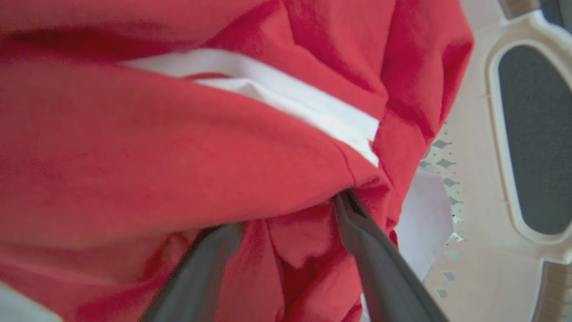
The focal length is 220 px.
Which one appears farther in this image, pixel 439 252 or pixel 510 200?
pixel 439 252

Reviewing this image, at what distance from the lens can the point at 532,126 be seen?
0.302 ft

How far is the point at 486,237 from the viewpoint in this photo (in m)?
0.12

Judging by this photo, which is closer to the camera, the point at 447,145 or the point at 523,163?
the point at 523,163

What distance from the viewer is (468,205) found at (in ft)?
0.40

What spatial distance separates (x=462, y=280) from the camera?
0.12 m

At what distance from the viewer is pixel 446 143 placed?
0.12 metres

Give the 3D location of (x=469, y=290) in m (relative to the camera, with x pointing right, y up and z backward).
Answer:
(0.105, -0.070, -0.120)

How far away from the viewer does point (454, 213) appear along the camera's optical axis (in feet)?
0.43

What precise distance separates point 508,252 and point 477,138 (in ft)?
0.21

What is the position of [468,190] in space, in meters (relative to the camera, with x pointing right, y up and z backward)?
(0.102, -0.012, -0.120)

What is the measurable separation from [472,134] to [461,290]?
90 mm

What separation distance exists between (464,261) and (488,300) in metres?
0.02

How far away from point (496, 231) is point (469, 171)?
3.5 centimetres

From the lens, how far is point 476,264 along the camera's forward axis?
12.1 centimetres

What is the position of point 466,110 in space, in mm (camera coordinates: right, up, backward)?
(93, 31, -110)

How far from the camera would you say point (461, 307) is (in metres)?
0.12

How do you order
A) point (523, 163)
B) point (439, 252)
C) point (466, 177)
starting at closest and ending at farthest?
point (523, 163)
point (466, 177)
point (439, 252)

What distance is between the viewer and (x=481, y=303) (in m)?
0.11

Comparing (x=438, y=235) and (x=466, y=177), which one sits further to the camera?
(x=438, y=235)

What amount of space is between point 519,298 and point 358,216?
0.10 metres

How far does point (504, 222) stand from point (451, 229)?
0.03m

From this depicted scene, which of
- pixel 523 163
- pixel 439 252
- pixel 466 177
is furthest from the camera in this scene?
pixel 439 252
